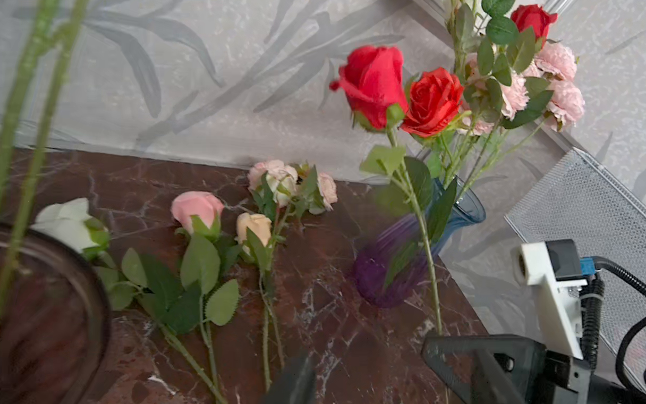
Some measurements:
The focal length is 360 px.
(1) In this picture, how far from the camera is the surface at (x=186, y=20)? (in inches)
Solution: 18.2 inches
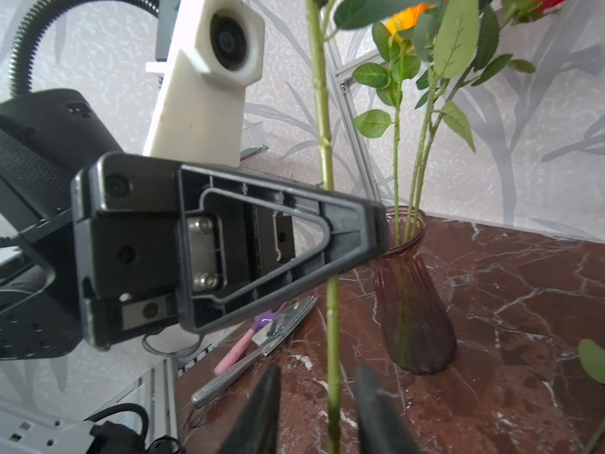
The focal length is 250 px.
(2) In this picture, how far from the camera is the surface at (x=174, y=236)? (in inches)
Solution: 4.3 inches
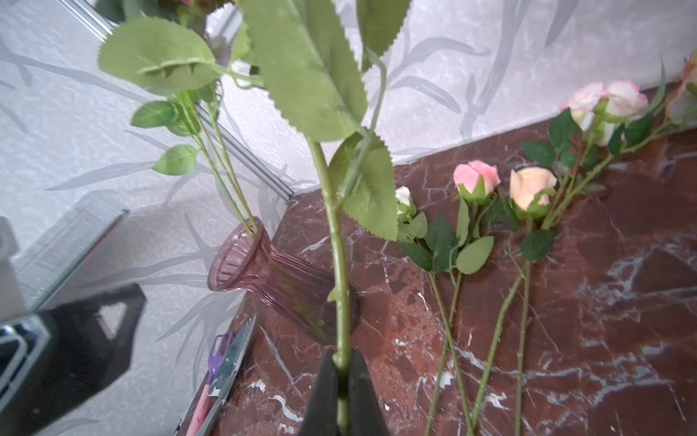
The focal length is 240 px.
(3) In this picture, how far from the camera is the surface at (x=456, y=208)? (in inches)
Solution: 15.6 inches
